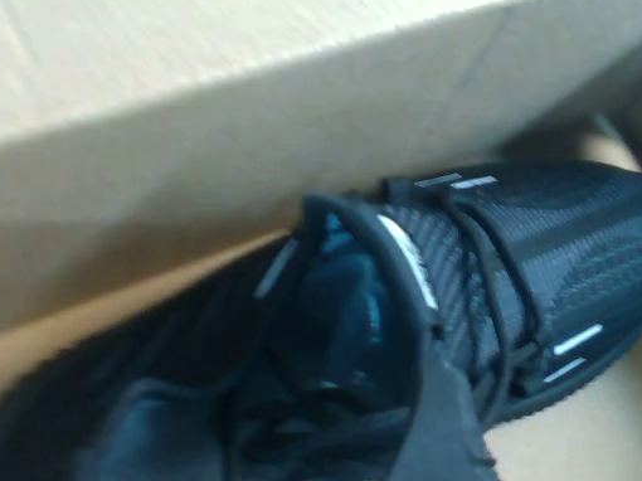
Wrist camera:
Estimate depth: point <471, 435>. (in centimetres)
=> 8.6 cm.
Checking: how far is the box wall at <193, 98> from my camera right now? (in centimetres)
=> 17.4 cm.
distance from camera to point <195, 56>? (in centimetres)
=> 17.6 cm.
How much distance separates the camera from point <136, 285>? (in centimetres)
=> 27.8 cm.
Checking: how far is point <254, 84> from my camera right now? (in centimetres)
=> 18.0 cm.
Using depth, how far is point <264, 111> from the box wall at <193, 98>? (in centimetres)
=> 2.5 cm.
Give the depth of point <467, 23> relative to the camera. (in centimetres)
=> 20.1 cm.
